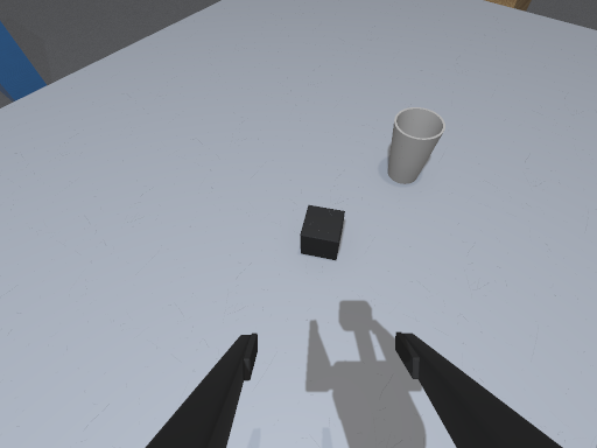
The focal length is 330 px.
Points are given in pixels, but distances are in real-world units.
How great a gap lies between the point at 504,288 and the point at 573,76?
52.1cm

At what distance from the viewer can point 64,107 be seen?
2.053 ft

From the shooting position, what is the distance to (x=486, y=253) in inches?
16.77

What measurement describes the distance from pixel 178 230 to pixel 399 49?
0.600 metres

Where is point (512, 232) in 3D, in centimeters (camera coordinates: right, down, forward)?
(28.9, 1.2, 44.3)

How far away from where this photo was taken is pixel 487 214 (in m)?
0.461

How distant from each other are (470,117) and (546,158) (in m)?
0.136

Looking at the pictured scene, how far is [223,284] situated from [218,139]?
10.68 inches

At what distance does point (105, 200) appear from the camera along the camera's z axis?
0.494m

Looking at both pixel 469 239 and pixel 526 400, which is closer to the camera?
pixel 526 400

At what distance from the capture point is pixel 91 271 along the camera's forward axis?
0.427 m

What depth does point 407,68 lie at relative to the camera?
2.194ft

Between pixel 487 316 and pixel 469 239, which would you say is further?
pixel 469 239

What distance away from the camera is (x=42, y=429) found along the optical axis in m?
0.329

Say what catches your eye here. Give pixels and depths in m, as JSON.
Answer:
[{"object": "cup", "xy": [409, 147], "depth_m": 0.429}, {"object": "cube", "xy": [322, 232], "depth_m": 0.395}]

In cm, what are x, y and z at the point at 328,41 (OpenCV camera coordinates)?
(6.7, -41.0, 73.7)

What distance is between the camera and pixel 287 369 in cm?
35.4
